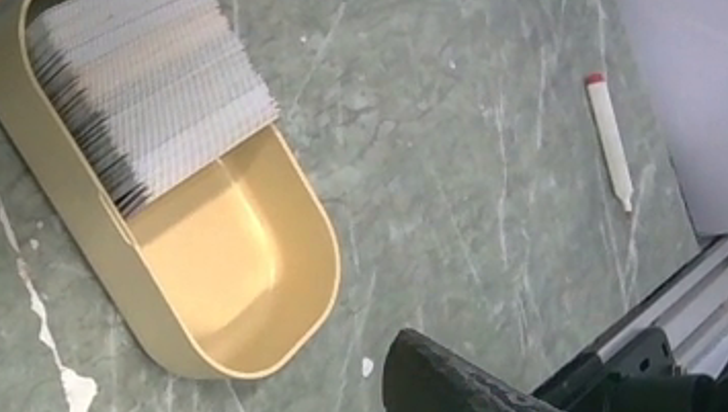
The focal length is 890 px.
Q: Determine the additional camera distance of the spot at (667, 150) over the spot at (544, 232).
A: 6.6 in
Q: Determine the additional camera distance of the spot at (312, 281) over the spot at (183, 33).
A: 2.7 in
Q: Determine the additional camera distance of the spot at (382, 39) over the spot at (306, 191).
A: 5.3 in
